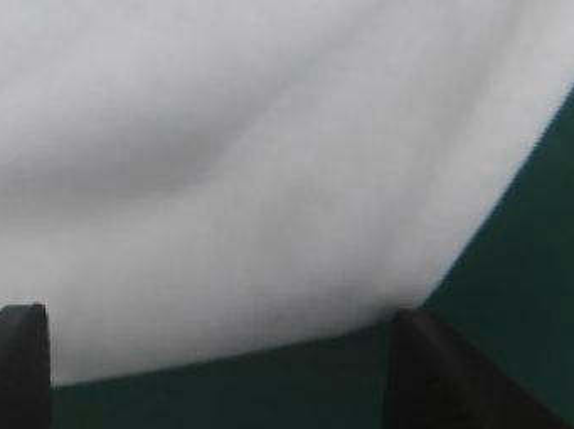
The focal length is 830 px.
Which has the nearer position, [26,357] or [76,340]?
[26,357]

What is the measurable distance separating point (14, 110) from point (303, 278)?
0.054 metres

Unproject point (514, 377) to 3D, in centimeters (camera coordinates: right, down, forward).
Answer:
(3.5, 2.5, 13.7)

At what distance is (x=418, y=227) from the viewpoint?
12.7 cm

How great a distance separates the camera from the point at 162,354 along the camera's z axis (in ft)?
0.483

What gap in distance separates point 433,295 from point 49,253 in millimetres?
64

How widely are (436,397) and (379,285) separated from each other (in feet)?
0.102

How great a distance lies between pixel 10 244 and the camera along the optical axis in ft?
0.464

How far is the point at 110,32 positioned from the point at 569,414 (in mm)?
92

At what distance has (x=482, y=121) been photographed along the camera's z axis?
0.118 m

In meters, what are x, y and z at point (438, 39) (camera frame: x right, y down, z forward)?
(0.021, -0.024, 0.114)

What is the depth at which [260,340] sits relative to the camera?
0.142 meters

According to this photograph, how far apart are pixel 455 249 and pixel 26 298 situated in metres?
0.074

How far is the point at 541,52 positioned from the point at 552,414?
0.152 feet

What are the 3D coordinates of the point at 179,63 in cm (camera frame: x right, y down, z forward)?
(-1.6, -2.3, 12.2)

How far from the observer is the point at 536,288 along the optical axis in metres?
0.129

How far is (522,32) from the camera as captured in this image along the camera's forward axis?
0.367 ft

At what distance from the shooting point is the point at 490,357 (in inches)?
5.36

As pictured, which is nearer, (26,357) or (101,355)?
(26,357)

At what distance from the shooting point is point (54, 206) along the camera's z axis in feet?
0.446
